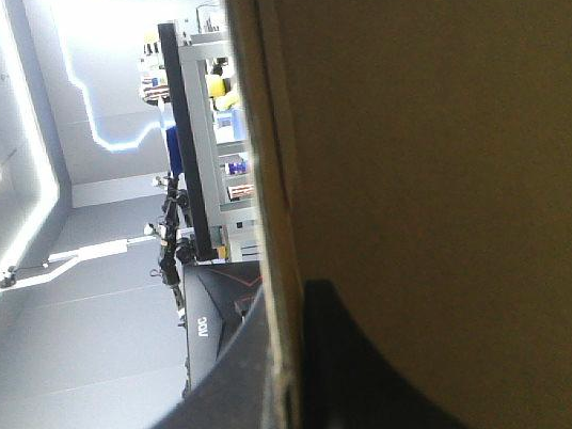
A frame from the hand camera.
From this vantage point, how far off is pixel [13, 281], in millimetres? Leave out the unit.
2031
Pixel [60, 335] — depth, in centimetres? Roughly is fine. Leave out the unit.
338
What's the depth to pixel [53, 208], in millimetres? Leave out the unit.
4183
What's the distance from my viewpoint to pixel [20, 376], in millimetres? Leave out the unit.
3146
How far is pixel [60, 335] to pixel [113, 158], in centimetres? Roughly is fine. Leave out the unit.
171
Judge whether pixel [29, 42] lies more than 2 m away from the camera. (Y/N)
Y
